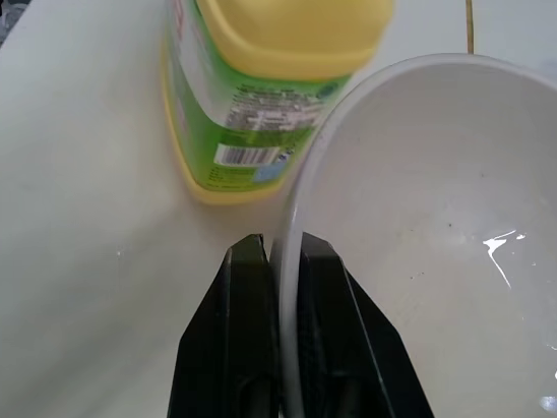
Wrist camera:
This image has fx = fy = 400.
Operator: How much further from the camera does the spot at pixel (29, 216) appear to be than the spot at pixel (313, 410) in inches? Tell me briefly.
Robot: 5.9 inches, approximately.
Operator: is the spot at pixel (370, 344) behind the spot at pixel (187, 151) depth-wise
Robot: no
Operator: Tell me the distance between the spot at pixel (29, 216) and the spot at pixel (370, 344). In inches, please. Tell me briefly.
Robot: Roughly 8.4 inches in a straight line.
